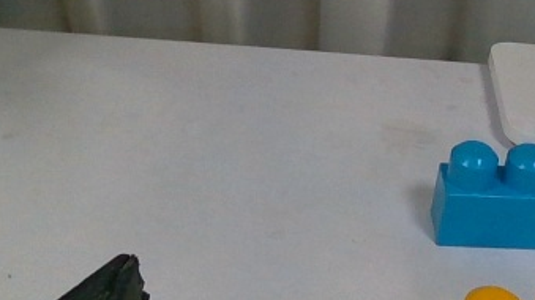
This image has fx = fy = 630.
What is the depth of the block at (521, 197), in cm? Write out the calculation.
True size ≈ 6.3 cm
Endpoints: (519, 249), (524, 143)
Size in pixels = √((524 − 519)² + (249 − 143)²) = 106 px
Depth = focal length × true size ÷ size in pixels = 630 × 6.3 ÷ 106 = 37.4 cm
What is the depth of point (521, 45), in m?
0.598
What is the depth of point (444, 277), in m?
0.355
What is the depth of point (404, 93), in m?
0.541
